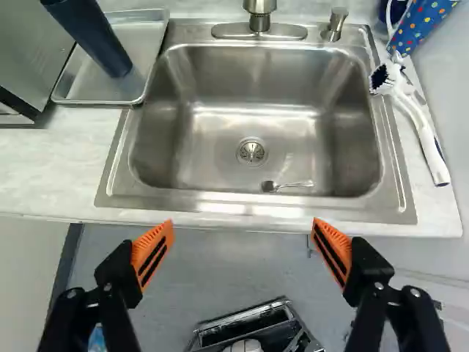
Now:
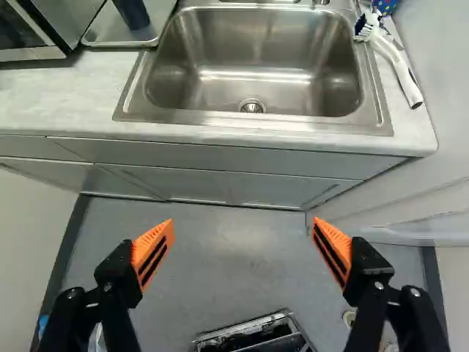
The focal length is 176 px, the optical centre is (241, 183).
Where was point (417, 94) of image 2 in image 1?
[443, 172]
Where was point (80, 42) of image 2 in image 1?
[50, 99]
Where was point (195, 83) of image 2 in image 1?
[188, 122]
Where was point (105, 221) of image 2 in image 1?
[100, 250]
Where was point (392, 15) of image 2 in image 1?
[412, 54]
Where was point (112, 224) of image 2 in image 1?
[107, 253]
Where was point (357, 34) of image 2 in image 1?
[375, 87]
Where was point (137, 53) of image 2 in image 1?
[120, 111]
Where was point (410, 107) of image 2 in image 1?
[435, 185]
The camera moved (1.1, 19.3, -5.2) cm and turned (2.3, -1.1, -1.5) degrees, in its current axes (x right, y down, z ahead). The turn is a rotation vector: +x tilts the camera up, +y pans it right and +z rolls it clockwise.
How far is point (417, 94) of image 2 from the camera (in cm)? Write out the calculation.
Same point in image 1: (443, 172)
Lens distortion: too large to triangulate
Depth by eye ≈ 36.5 cm
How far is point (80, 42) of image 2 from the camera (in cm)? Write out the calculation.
Same point in image 1: (50, 99)
Lens distortion: too large to triangulate
Depth by eye ≈ 45.6 cm
